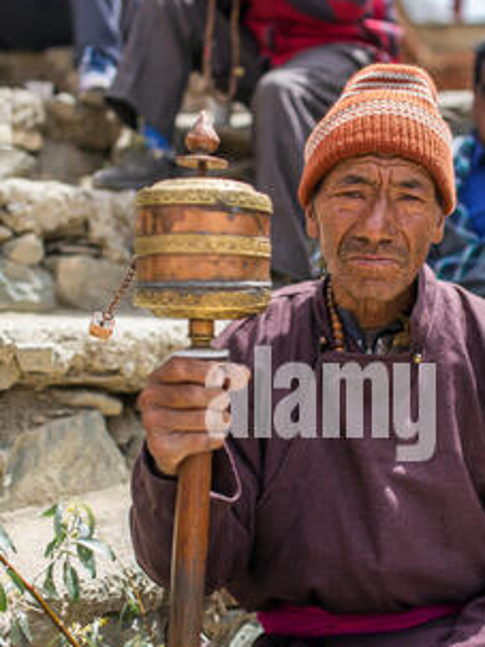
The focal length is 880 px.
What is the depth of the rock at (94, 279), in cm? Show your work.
Edge pixels: (52, 273), (125, 273)
True span ≈ 27.0 cm
Span in pixels = 125 − 52 = 73 px
Depth = focal length × true span ÷ span in pixels = 880 × 27.0 ÷ 73 = 325.5 cm
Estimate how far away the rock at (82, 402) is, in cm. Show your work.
Edge pixels: (50, 390), (123, 409)
True span ≈ 23.1 cm
Span in pixels = √((123 − 50)² + (409 − 390)²) = 75 px
Depth = focal length × true span ÷ span in pixels = 880 × 23.1 ÷ 75 = 271.0 cm
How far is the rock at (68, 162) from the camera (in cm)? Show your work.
Edge pixels: (39, 152), (102, 164)
True span ≈ 27.8 cm
Span in pixels = √((102 − 39)² + (164 − 152)²) = 64 px
Depth = focal length × true span ÷ span in pixels = 880 × 27.8 ÷ 64 = 382.2 cm
